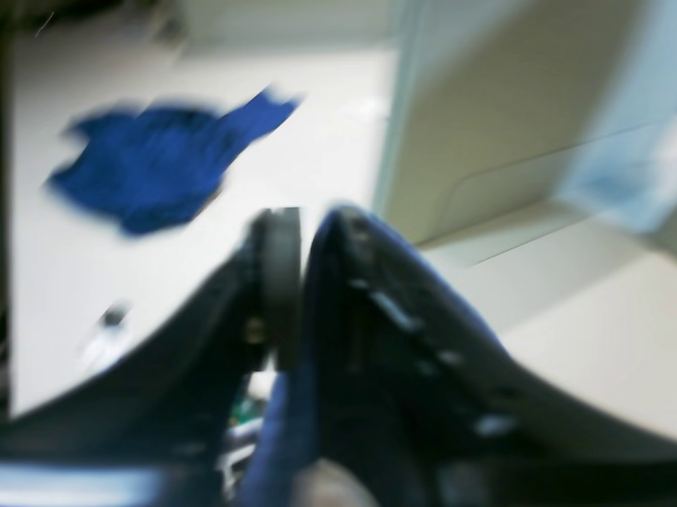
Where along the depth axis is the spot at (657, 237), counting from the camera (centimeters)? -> 48.2 cm.
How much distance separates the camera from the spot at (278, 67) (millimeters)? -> 687 mm.
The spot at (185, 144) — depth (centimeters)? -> 49.9 cm.
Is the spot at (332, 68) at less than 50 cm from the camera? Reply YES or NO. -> NO.
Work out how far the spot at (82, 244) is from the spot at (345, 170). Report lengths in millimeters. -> 308 mm.
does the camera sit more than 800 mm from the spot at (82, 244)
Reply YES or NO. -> NO.
